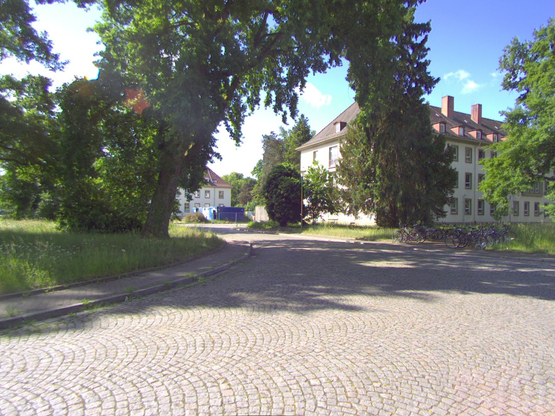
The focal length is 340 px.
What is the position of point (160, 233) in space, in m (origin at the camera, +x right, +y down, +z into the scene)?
(-5.71, 1.20, 16.42)

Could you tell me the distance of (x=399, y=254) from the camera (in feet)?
42.2

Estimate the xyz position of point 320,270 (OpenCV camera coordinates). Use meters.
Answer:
(1.17, 1.64, 9.39)

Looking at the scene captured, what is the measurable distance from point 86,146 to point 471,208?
165ft

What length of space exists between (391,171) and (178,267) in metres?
22.4

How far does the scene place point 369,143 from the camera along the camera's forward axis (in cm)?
2914

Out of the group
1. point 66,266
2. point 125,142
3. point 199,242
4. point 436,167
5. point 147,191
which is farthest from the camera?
point 436,167

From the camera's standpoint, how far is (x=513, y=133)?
34822mm

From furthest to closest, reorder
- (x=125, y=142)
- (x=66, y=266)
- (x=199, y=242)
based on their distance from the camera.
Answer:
1. (x=125, y=142)
2. (x=199, y=242)
3. (x=66, y=266)

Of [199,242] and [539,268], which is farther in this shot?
[199,242]

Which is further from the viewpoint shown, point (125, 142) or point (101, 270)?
point (125, 142)

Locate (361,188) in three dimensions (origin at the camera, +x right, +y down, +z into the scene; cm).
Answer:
(665, -149, 2747)

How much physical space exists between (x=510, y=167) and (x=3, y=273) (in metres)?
38.5

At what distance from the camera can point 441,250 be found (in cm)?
1538

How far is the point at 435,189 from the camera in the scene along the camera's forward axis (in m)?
29.4

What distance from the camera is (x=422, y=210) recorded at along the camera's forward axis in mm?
27129

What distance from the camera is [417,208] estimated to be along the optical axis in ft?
87.1

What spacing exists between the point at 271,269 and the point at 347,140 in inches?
908

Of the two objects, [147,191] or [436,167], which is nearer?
[147,191]

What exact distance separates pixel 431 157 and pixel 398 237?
12.3m

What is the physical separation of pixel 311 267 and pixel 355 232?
615 inches

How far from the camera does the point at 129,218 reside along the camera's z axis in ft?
73.9

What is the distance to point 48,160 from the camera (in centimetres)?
2140
